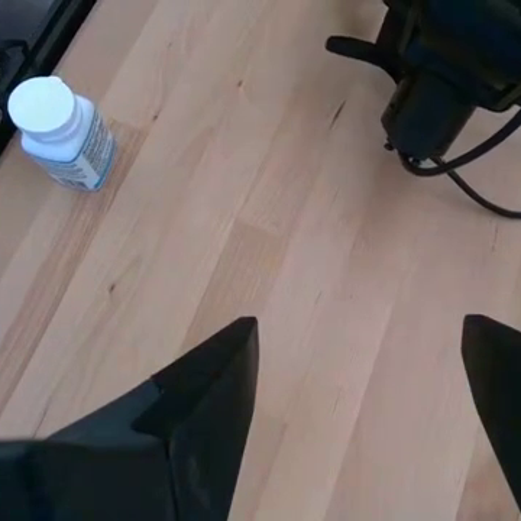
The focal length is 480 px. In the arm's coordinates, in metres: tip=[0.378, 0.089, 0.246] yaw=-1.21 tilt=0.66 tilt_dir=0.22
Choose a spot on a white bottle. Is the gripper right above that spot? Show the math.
White bottle: pixel (67, 139)
Where the gripper would land: (299, 384)
Error right in the image ≈ -0.160 m
Error up in the image ≈ 0.151 m
Image right, in the arm's axes = (cos(yaw), sin(yaw)) = (cos(-1.21), sin(-1.21)) = (0.353, -0.936)
Image up, in the arm's axes = (-sin(yaw), cos(yaw)) = (0.936, 0.353)
Move = error right × image right + error up × image up = -0.160 × (0.353, -0.936) + 0.151 × (0.936, 0.353) = (0.085, 0.203) m
New position = tip + move = (0.378, 0.089) + (0.085, 0.203) = (0.463, 0.292) m
Distance to move = √(0.085² + 0.203²) = 0.220 m
Lined up (within 0.02 m)? 0.220 ≥ 0.02, so no
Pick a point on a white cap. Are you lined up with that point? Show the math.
White cap: pixel (41, 103)
Where the gripper would land: (299, 384)
Error right in the image ≈ -0.172 m
Error up in the image ≈ 0.167 m
Image right, in the arm's axes = (cos(yaw), sin(yaw)) = (cos(-1.21), sin(-1.21)) = (0.353, -0.936)
Image up, in the arm's axes = (-sin(yaw), cos(yaw)) = (0.936, 0.353)
Move = error right × image right + error up × image up = -0.172 × (0.353, -0.936) + 0.167 × (0.936, 0.353) = (0.096, 0.220) m
New position = tip + move = (0.378, 0.089) + (0.096, 0.220) = (0.474, 0.309) m
Distance to move = √(0.096² + 0.220²) = 0.240 m
Lined up (within 0.02 m)? 0.240 ≥ 0.02, so no
